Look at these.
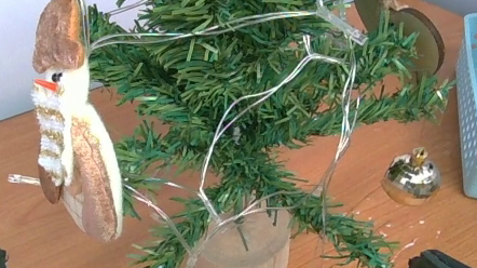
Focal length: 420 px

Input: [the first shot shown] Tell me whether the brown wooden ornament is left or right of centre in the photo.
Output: Right.
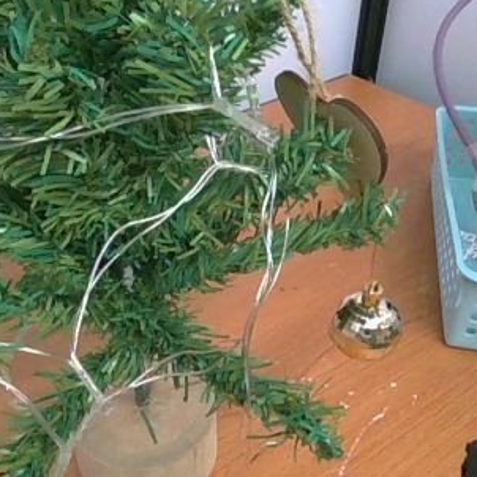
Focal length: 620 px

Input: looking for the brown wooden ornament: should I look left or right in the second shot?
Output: Right.
